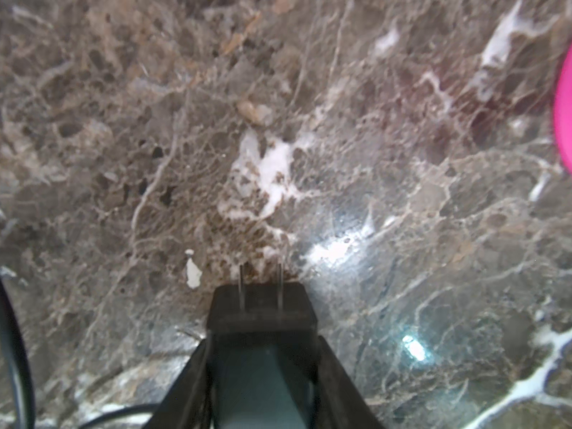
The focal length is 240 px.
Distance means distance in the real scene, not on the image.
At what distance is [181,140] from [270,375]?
7.7cm

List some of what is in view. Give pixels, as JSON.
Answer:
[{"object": "black two-pronged power plug", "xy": [260, 308]}]

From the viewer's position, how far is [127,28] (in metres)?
0.070

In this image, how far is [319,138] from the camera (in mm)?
87

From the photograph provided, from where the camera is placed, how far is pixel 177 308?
0.093 meters

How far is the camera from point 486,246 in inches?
4.28

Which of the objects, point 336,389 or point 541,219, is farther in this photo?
point 541,219

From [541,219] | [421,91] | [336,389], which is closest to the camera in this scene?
[336,389]

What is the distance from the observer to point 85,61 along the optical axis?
70 millimetres

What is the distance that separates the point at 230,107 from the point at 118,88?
37 millimetres

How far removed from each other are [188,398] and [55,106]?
93 mm

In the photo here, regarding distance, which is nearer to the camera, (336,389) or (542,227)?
(336,389)

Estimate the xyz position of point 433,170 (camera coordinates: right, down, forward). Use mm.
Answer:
(55, -16, 97)

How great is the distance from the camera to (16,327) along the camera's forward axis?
7.7 cm

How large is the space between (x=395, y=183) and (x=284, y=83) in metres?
0.054

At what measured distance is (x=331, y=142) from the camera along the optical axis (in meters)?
0.088

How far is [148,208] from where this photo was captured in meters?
0.082

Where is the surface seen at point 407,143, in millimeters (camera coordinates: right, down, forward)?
(44, -25, 93)
